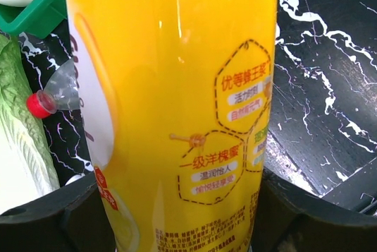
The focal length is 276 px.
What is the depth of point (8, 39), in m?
0.36
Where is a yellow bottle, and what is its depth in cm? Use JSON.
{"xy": [172, 94], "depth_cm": 6.5}
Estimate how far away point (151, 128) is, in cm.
6.8
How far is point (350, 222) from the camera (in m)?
0.07
